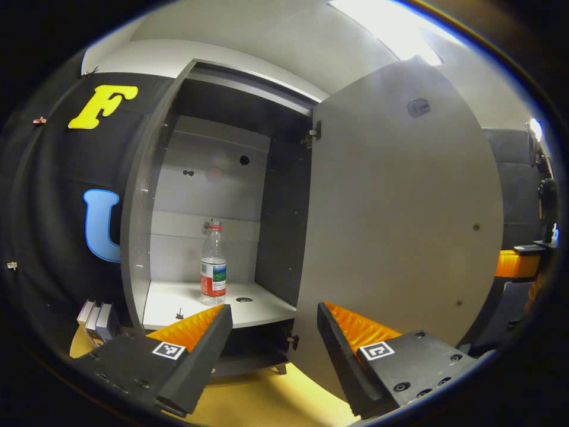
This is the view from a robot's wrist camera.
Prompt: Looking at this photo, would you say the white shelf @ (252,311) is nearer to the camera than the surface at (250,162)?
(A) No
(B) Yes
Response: B

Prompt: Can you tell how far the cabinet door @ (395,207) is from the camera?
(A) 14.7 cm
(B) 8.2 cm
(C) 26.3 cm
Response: C

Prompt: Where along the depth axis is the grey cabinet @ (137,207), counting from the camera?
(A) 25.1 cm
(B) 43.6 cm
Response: A

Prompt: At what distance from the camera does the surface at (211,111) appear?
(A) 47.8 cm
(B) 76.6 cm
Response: A

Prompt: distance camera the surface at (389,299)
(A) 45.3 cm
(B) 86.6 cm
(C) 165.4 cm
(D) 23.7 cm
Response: D

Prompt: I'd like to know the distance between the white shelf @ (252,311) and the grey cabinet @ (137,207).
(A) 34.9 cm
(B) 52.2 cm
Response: A

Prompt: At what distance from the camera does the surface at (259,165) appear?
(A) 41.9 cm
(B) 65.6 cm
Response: B

